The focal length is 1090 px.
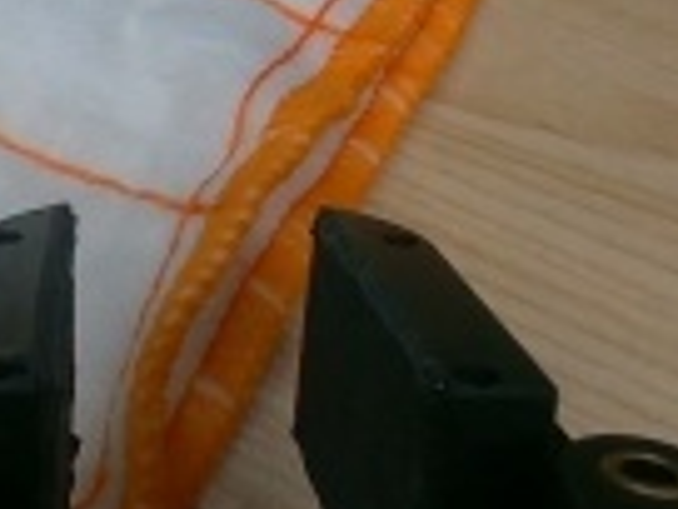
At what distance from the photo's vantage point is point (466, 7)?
0.175 meters

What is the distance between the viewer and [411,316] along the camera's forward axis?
82 mm

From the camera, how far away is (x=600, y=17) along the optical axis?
18.2 centimetres

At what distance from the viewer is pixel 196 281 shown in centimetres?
13.7

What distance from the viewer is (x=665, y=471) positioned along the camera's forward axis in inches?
2.86

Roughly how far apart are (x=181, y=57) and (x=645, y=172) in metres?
0.068

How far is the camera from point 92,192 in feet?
0.473

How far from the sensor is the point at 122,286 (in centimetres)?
13.8

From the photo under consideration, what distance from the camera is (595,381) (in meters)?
0.147

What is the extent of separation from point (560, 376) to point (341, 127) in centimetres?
4.4

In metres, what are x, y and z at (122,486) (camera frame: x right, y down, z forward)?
(-0.025, 0.027, 0.122)

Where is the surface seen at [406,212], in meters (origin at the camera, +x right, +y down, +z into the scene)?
(0.008, -0.006, 0.154)

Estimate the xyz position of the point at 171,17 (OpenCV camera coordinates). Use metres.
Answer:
(-0.025, -0.036, 0.163)

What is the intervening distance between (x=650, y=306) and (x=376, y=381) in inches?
3.21

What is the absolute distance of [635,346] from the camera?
151 millimetres
